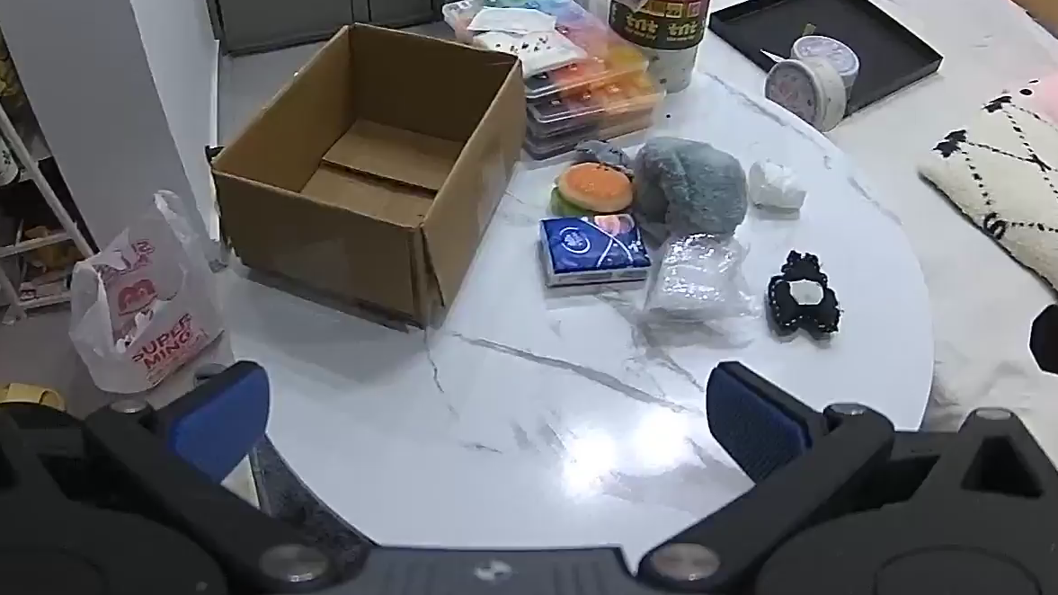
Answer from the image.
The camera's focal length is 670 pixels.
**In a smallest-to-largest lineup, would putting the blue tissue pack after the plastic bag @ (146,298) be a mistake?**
yes

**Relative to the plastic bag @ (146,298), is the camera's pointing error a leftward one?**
no

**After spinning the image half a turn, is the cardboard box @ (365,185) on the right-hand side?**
yes

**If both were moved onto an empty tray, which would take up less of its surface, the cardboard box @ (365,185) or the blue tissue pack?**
the blue tissue pack

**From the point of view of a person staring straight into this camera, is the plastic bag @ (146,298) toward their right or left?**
right

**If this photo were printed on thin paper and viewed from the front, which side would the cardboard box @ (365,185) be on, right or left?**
left

